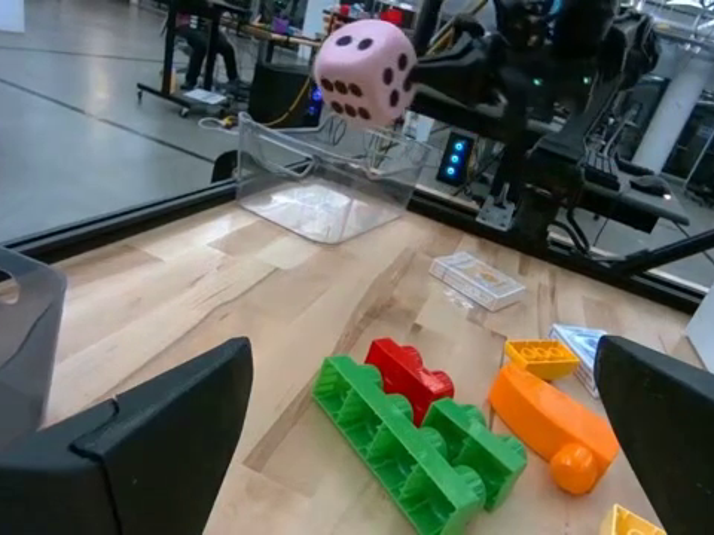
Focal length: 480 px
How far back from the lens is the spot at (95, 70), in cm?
Roughly 487.2cm.
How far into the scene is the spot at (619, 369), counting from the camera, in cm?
Roughly 9.4cm.
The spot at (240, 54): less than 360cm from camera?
no
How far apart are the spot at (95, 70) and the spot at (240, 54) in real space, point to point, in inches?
About 55.1in.
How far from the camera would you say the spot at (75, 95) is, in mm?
Close to 3985mm.
